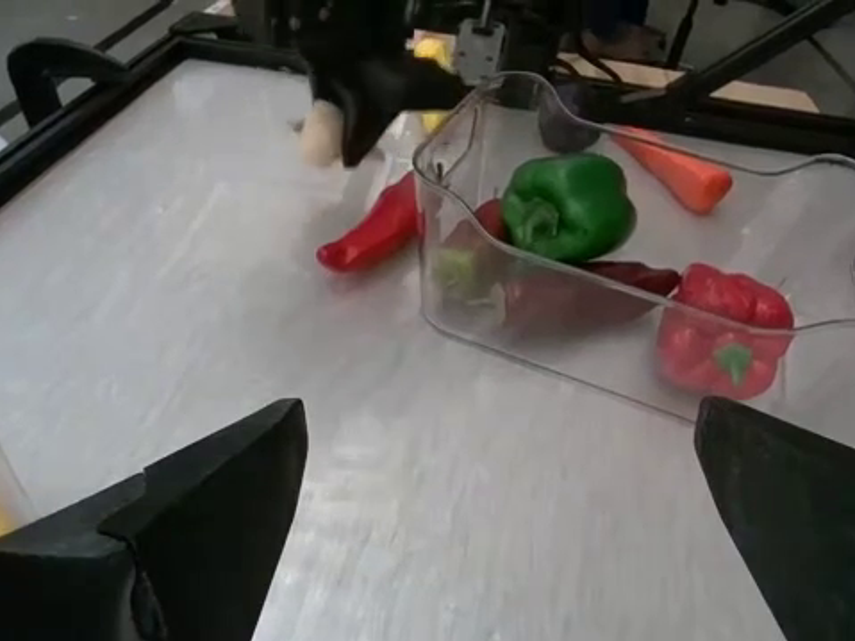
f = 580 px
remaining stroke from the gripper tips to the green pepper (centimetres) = 25
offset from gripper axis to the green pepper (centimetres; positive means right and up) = [6, 1]
